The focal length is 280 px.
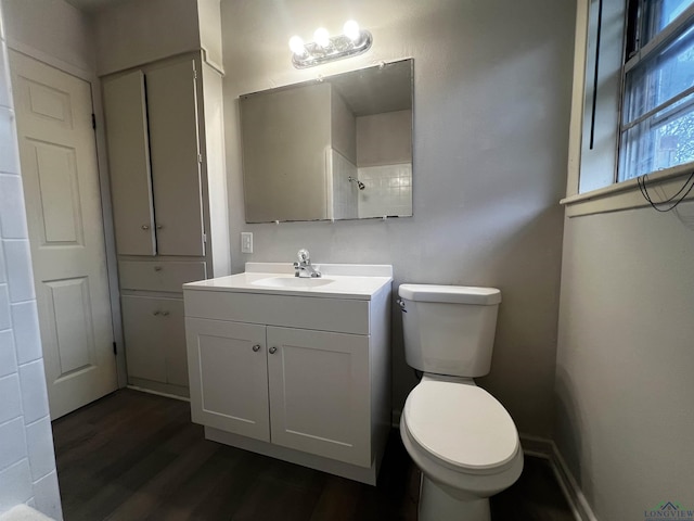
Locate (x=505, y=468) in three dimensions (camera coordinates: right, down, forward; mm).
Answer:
(416, 544, 746)

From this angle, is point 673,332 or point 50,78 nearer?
point 673,332

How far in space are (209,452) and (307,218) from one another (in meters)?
1.26

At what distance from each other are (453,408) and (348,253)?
863 millimetres

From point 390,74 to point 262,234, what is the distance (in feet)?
3.57

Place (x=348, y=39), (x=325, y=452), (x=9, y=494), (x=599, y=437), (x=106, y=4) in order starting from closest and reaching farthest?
(x=9, y=494) → (x=599, y=437) → (x=325, y=452) → (x=348, y=39) → (x=106, y=4)

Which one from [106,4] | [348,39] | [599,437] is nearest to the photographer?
[599,437]

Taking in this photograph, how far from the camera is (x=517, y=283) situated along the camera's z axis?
1.30m

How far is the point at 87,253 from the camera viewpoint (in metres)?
1.76

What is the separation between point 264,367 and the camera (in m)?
1.22

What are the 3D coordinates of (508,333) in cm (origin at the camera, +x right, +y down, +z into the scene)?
(75, 34, 133)

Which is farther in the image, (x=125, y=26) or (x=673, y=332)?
(x=125, y=26)

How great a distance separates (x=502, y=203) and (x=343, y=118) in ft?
2.91

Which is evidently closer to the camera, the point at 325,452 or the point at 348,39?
the point at 325,452

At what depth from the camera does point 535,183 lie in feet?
4.09

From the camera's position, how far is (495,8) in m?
1.23

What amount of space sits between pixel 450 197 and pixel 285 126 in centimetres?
98

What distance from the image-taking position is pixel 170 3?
5.15ft

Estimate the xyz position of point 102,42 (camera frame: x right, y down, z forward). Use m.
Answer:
(-1.50, -1.33, 1.74)

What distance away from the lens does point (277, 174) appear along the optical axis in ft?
5.38

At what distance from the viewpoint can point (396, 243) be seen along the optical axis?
1453mm

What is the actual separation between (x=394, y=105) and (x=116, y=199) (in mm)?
1801

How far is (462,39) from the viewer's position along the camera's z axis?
4.21 feet
